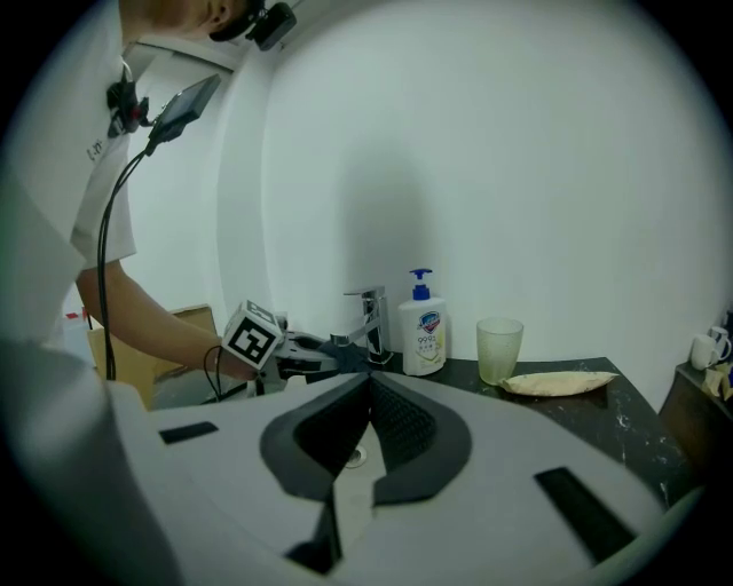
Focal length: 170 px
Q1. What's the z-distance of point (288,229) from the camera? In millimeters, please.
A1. 582

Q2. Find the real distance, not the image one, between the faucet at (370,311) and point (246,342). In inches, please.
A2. 9.3

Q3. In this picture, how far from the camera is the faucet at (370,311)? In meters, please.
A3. 0.365

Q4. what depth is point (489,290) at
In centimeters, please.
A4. 31.9

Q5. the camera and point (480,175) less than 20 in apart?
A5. yes

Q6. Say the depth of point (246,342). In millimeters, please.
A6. 202

